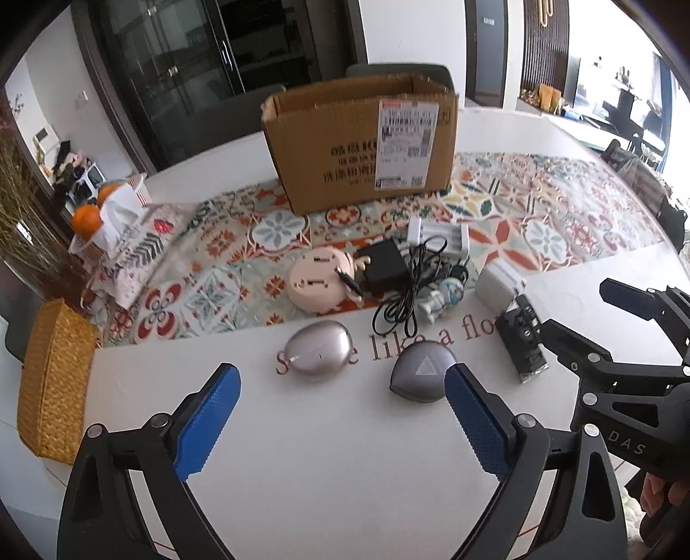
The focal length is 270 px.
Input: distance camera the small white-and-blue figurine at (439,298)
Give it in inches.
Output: ~9.4 inches
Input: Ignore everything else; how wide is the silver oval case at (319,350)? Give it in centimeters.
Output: ~6.3 centimeters
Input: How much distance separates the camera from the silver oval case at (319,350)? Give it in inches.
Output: ~8.8 inches
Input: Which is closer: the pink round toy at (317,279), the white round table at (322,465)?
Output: the white round table
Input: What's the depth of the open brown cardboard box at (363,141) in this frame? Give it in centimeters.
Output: ~28.0 centimeters
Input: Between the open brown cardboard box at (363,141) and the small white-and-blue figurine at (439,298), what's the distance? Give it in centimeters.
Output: ~20.3 centimeters
